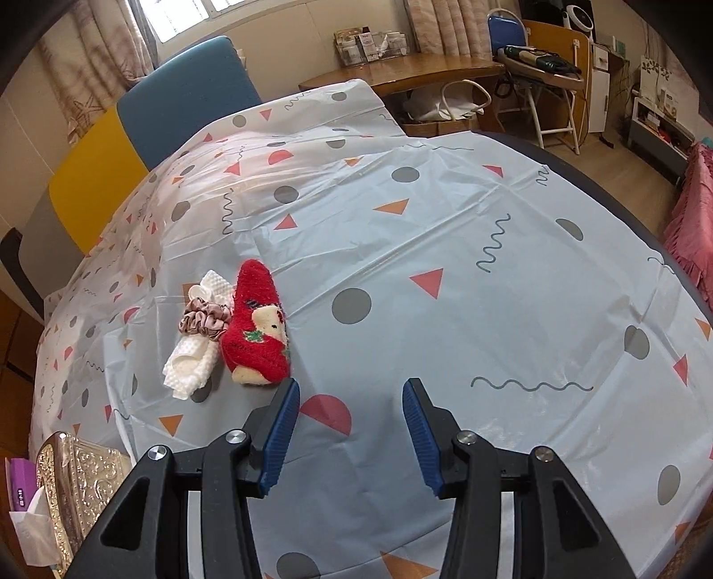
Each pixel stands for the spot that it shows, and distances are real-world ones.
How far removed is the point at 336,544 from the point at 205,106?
0.883 m

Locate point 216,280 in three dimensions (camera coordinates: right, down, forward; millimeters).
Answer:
(-118, -27, 221)

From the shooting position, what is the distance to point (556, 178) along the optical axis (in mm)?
216

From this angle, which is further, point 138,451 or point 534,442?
point 138,451

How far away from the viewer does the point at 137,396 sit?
8.15 inches

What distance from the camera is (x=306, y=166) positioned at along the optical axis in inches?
12.98

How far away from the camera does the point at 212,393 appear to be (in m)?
0.203

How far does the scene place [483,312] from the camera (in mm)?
174

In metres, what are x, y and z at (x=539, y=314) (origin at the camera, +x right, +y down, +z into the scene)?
(0.133, 0.002, 0.159)

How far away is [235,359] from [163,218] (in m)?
0.289

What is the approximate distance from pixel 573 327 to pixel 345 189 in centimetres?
26.1

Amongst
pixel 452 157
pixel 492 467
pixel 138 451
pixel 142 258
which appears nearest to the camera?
pixel 492 467

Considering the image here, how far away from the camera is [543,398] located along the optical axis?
0.133 m

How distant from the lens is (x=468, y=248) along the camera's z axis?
20.3cm

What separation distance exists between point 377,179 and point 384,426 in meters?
0.250

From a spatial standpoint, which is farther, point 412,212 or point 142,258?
point 142,258

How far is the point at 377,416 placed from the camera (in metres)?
0.161
